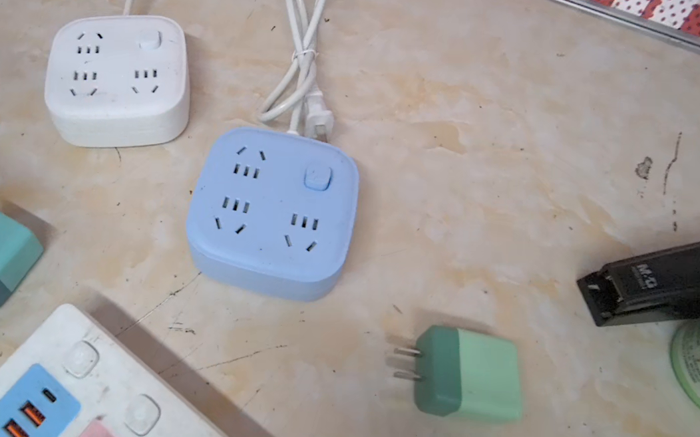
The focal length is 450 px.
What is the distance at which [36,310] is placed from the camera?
228mm

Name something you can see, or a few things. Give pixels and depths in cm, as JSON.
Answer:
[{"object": "strip", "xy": [110, 386], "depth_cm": 19.2}]

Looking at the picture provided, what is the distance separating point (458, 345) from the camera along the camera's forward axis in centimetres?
25.0

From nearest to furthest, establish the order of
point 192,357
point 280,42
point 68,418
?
point 68,418, point 192,357, point 280,42

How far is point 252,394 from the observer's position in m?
0.236

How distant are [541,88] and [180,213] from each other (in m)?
0.301

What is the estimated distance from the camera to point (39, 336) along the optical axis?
0.194m

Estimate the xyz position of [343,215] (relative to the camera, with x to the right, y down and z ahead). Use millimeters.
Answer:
(-7, -1, 274)

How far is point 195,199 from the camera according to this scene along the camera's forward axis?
0.259m

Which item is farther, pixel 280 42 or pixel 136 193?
pixel 280 42

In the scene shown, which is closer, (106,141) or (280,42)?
(106,141)

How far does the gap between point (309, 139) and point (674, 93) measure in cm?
31.2

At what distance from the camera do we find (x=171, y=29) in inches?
12.92

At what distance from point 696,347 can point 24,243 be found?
0.384 metres

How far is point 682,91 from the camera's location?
0.443 m

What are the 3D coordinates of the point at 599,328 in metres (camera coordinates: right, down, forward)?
(0.144, 0.065, 0.307)

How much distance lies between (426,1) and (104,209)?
13.13 inches

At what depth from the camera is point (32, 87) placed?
0.311 m
